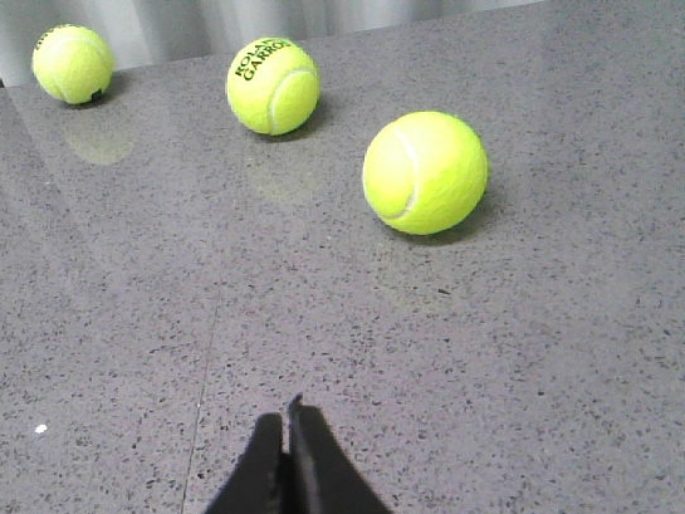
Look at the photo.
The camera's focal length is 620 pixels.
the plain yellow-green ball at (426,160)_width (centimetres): 6.5
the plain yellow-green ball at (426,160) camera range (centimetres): 31.8
